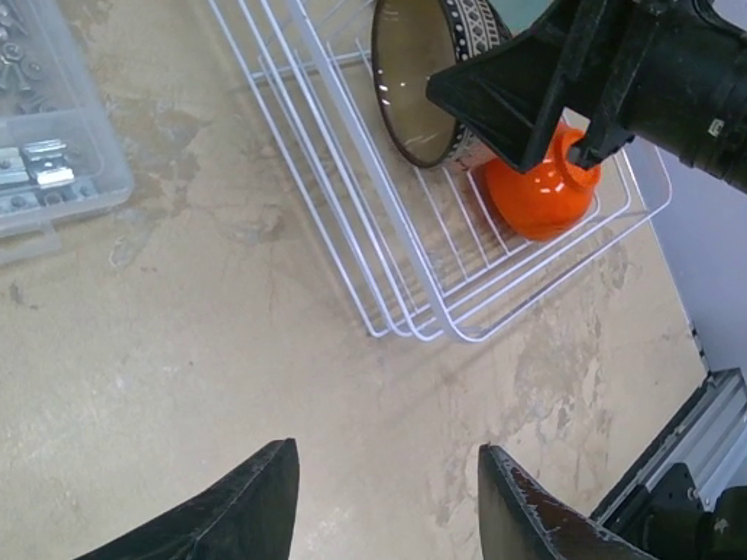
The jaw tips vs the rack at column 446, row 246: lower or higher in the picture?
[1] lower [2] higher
1

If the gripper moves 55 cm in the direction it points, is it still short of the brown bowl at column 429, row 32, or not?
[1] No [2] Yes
1

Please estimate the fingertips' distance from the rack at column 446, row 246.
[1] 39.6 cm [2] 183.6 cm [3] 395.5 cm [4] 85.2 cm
1

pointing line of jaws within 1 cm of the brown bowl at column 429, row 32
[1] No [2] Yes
1

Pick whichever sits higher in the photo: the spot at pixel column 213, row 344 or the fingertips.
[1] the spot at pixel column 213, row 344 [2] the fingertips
1

